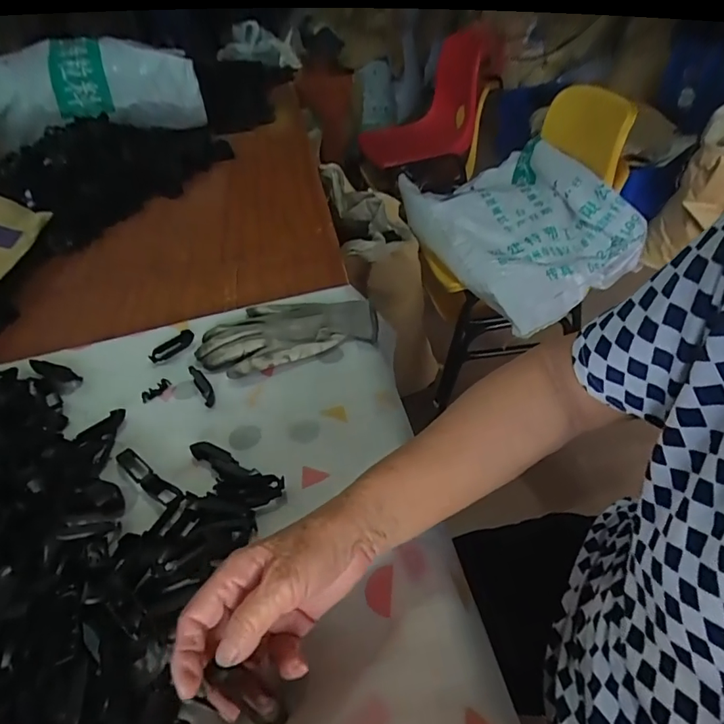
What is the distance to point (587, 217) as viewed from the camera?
92.4cm

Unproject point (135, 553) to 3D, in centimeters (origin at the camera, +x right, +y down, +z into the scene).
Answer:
(-18.3, 15.4, 39.7)

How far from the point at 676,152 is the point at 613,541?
155.8cm

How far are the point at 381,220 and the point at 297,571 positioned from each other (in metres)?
0.82

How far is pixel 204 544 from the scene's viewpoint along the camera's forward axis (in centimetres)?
38.2

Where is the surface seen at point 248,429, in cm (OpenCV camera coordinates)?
(-11.5, 6.8, 50.2)

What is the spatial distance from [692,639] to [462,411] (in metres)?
0.19

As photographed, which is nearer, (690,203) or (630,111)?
(630,111)

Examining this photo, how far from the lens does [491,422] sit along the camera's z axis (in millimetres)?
379

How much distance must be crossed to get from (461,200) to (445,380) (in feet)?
1.33

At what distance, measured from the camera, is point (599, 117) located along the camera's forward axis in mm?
882

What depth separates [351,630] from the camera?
34.7 cm

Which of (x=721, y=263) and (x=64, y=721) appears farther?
(x=64, y=721)

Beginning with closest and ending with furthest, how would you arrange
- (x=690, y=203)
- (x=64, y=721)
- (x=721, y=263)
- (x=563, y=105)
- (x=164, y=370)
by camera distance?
(x=721, y=263), (x=64, y=721), (x=164, y=370), (x=563, y=105), (x=690, y=203)

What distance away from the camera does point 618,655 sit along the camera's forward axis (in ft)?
1.14

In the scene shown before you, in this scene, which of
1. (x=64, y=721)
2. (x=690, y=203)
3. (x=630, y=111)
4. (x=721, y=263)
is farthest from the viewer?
(x=690, y=203)

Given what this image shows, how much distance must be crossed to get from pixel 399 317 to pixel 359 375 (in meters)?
0.41

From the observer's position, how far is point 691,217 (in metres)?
1.47

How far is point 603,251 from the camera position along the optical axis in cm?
88.5

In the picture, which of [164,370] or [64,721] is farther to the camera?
[164,370]

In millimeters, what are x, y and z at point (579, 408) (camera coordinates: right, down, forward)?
(171, 37, 389)

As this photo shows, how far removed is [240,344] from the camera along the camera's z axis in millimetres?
560

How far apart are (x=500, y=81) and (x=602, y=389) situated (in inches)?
90.96
